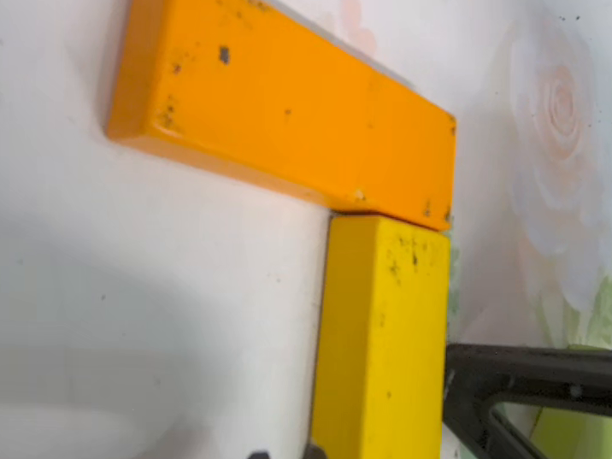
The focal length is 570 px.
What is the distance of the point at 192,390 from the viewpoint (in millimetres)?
106

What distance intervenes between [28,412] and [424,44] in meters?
0.128

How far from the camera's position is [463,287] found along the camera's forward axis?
17.6 centimetres

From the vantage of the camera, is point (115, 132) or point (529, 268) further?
point (529, 268)

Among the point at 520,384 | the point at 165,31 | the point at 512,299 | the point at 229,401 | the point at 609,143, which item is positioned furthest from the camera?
the point at 609,143

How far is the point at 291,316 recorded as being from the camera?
0.405 feet

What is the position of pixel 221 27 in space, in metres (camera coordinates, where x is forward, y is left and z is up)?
(0.091, 0.014, 0.031)

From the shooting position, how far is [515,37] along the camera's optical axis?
0.670ft

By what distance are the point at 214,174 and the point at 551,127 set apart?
0.543 ft

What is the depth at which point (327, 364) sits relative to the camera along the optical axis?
0.416 ft

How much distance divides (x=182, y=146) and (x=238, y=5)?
2.5cm

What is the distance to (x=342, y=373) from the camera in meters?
0.124

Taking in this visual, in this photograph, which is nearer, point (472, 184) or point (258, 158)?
point (258, 158)

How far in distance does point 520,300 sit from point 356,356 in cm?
10.4

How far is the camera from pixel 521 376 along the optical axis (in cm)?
15.8

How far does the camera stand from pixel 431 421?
0.136 metres

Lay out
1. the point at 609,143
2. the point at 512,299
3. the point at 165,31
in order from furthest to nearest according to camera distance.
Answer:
1. the point at 609,143
2. the point at 512,299
3. the point at 165,31

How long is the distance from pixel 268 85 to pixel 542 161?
154 mm

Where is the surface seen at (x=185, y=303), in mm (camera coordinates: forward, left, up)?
(104, 22, -12)

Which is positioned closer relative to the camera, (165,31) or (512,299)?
(165,31)

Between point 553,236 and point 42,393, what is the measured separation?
194 mm

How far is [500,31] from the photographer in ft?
0.637

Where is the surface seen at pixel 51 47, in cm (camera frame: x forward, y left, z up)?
(8.5, 3.9, 2.6)
